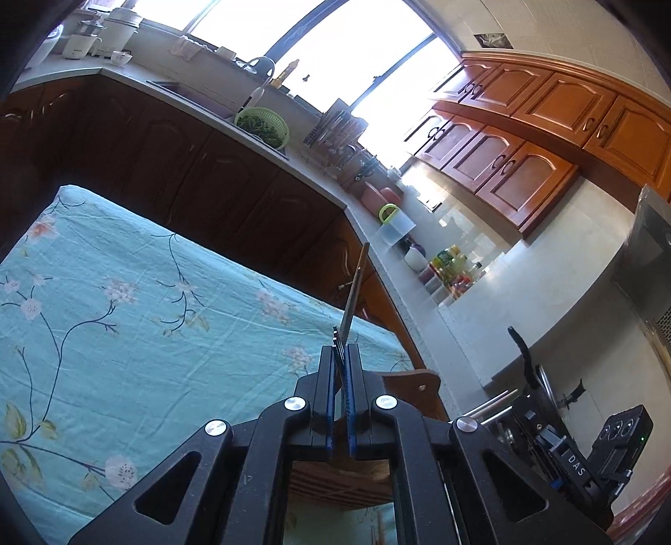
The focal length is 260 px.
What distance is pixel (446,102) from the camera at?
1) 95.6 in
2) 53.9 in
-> 2)
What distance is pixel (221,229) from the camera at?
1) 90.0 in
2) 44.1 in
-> 2)
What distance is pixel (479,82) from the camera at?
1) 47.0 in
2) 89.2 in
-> 1)
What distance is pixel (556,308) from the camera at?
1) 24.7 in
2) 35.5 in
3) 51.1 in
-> 1)
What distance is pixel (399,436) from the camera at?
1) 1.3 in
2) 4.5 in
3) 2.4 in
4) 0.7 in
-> 3)
